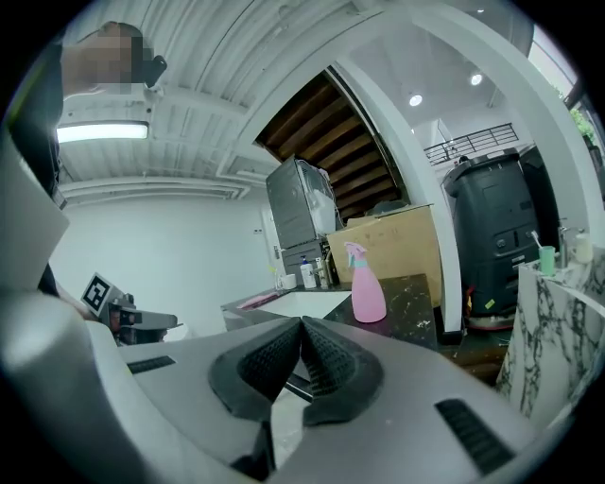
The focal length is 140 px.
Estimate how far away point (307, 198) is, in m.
1.197
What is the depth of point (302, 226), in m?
1.239
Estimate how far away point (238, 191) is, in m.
2.482
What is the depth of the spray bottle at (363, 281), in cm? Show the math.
Physical span: about 6.3 cm
Opposite edges: (352, 283), (378, 280)
Apparent span = sqrt((378 - 352)^2 + (283 - 280)^2) = 26 px
Distance = focal length * physical span / apparent span = 140 * 6.3 / 26 = 33.9 cm
